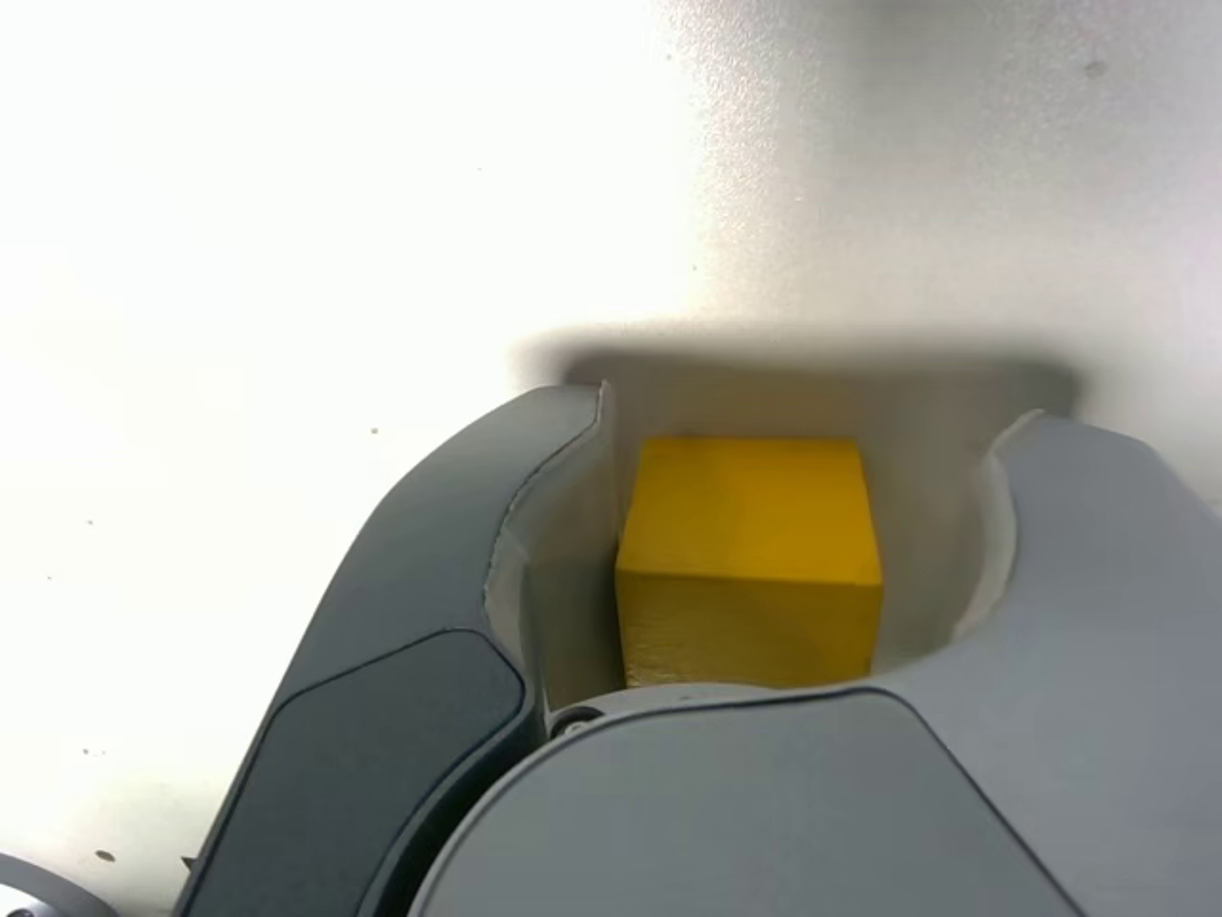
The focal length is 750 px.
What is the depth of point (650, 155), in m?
0.117
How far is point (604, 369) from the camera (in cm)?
14.1
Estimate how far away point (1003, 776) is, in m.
0.054
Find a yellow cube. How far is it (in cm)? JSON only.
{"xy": [749, 553], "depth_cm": 11.5}
